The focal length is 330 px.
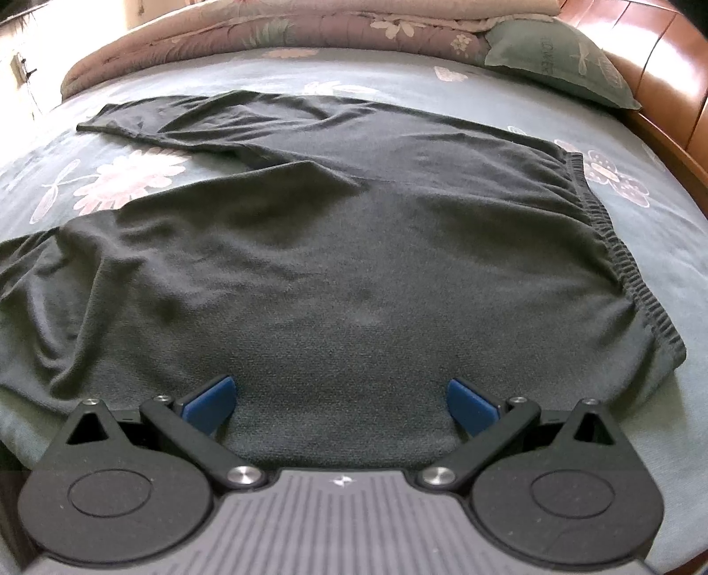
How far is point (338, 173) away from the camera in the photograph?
0.778 feet

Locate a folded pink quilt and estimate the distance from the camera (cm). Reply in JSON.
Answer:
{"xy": [265, 31], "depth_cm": 68.0}

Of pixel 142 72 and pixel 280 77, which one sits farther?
pixel 142 72

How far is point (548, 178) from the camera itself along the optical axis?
0.249 m

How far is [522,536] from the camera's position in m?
0.037

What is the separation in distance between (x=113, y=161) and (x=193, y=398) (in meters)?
0.363

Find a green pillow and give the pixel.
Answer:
(562, 58)

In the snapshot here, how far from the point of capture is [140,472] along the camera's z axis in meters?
0.050

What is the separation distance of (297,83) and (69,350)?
487mm

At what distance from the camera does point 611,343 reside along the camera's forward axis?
153 millimetres

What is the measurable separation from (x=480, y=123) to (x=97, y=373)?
42.8 centimetres

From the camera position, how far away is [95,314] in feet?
0.520

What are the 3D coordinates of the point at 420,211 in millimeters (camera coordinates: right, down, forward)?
(52, -64, 216)

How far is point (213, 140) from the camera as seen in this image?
0.306 meters

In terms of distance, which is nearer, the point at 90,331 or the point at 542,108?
the point at 90,331

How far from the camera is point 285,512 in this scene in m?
0.046

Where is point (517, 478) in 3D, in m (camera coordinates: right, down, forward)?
(0.034, 0.034, 0.052)

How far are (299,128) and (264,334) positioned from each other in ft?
0.813

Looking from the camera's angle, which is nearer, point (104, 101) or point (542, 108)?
point (542, 108)
